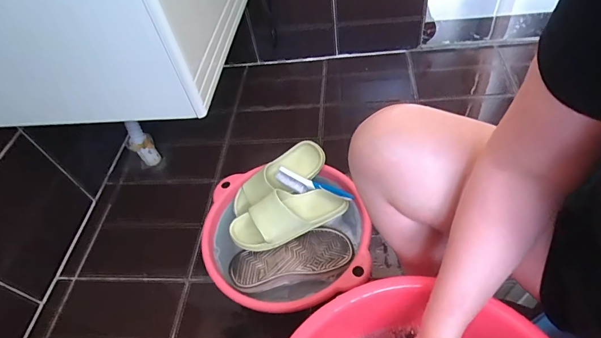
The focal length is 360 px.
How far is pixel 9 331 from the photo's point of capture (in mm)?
806

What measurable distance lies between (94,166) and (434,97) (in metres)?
1.059

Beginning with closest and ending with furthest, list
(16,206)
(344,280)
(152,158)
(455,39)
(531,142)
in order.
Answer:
1. (531,142)
2. (344,280)
3. (16,206)
4. (152,158)
5. (455,39)

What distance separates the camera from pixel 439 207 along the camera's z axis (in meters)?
0.415

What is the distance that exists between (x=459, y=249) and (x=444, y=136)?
0.137 m

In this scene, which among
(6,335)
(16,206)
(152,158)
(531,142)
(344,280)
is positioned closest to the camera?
(531,142)

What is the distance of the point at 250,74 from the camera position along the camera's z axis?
54.80 inches

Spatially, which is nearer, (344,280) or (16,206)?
(344,280)

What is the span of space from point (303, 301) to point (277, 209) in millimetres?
181

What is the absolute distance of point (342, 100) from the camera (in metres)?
1.215

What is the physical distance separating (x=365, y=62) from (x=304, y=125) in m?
0.340

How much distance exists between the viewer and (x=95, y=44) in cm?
66.7

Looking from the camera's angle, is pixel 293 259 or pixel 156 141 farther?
pixel 156 141

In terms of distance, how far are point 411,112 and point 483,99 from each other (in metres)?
0.821

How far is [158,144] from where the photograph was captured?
3.657 ft

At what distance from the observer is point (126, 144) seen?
105.1 centimetres

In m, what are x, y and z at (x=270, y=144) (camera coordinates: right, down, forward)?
(-0.092, -0.077, 1.113)

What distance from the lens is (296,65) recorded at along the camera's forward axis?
1.376 m

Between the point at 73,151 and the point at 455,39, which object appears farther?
the point at 455,39

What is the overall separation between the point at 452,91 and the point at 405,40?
28.6cm

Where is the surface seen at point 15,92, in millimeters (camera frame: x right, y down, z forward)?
(-573, -154, 748)

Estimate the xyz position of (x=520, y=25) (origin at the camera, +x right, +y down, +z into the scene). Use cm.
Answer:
(79.6, -51.6, 127.9)

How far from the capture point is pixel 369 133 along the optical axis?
17.68 inches
